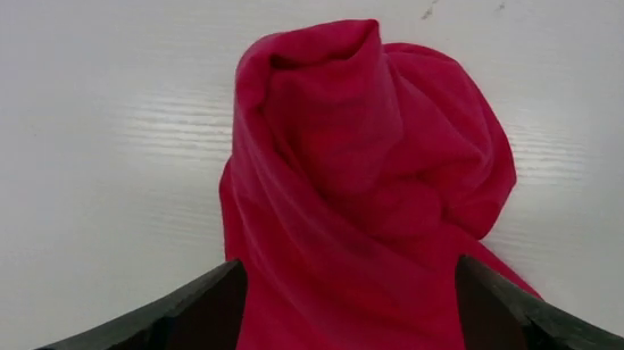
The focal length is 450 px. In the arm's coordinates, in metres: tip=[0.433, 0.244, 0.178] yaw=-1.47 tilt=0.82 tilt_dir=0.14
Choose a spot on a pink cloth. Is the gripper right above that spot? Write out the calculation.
Pink cloth: at (369, 173)
Going straight down, the gripper lands at: (363, 234)
Error right in the picture ≈ 0.003 m
Error up in the picture ≈ 0.034 m
Picture right, in the arm's axes = (cos(yaw), sin(yaw)) = (cos(-1.47), sin(-1.47)) = (0.101, -0.995)
Picture up, in the arm's axes = (-sin(yaw), cos(yaw)) = (0.995, 0.101)
Move = error right × picture right + error up × picture up = 0.003 × (0.101, -0.995) + 0.034 × (0.995, 0.101) = (0.034, 0.000) m
Target = tip + move = (0.433, 0.244) + (0.034, 0.000) = (0.467, 0.244) m
Distance to move = √(0.034² + 0.000²) = 0.034 m
Lined up (within 0.02 m)? 0.034 ≥ 0.02, so no
